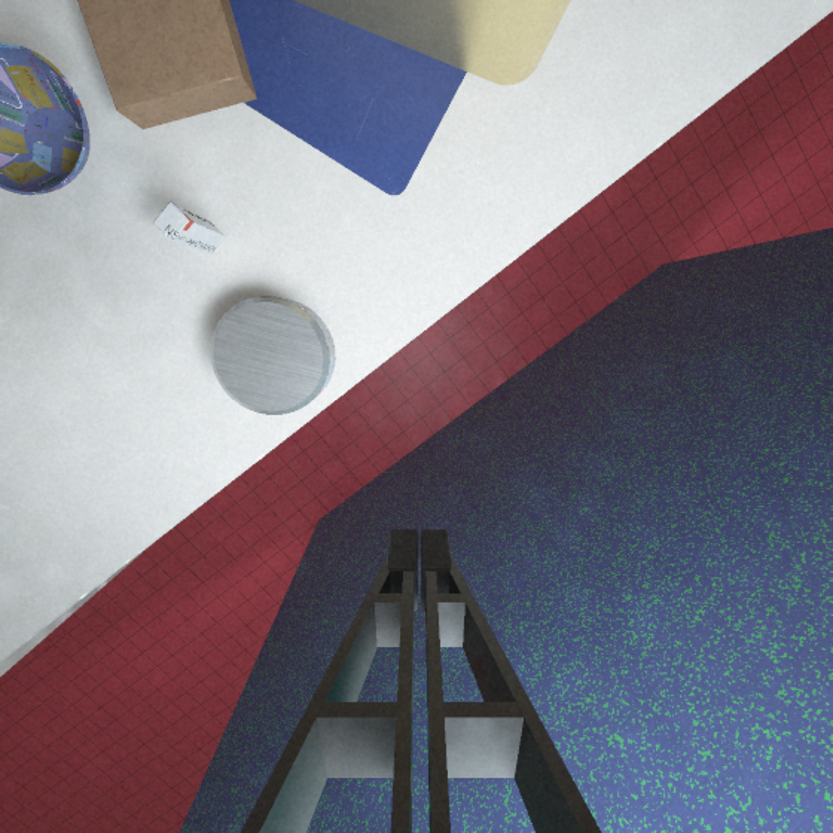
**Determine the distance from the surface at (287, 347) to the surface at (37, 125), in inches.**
9

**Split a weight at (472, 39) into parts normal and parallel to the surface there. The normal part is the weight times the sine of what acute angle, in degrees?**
0

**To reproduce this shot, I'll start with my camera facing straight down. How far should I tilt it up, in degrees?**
13

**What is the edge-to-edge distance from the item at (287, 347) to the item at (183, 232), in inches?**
2

